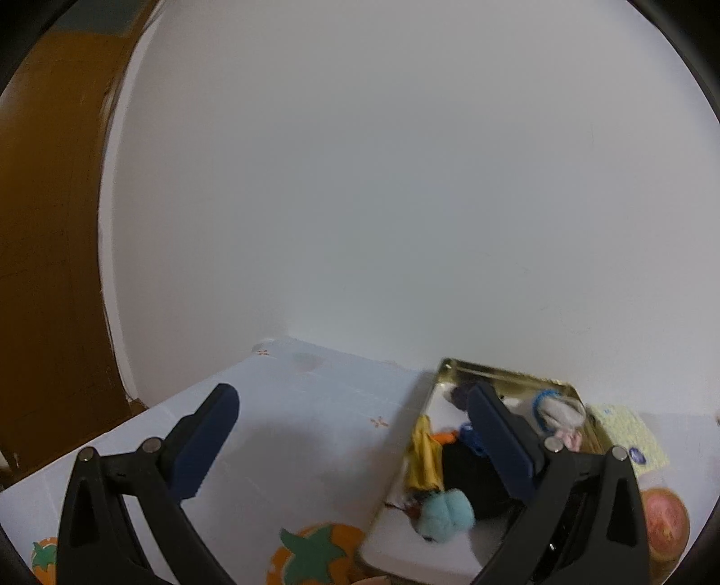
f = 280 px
### what is distance of pixel (176, 181) to the camera
Tell me briefly.
Roughly 54.5 cm.

### Okay, pixel (565, 177) versus pixel (155, 149): which one's closer to the camera? Tell me briefly.
Closer: pixel (565, 177)

### Depth of pixel (199, 151) from the viewer? Tell me briefly.
Somewhere near 48.8 cm.

### Please verify whether the lens is less than 50 cm from pixel (381, 461).
Yes.

### How far away does pixel (393, 362) sit from the point where this was shot? Tell me briefly.
It's 42.4 cm away.

### What's the camera's distance to pixel (323, 207)? Tell me briefly.
The depth is 40.8 cm.

### Estimate, in the real 3D scene, the distance from pixel (323, 207) to pixel (176, 181). Tell me briefly.
My estimate is 45.7 cm.

